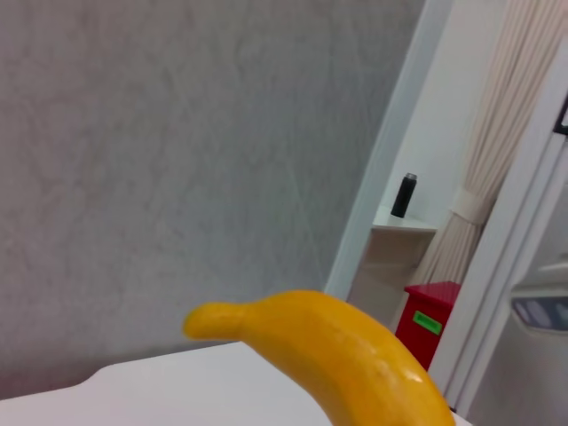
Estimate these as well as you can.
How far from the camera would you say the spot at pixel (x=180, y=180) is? around 0.551 m
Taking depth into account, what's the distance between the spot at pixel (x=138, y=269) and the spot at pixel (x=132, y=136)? around 0.143 m
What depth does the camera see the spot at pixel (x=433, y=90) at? around 2.247 m
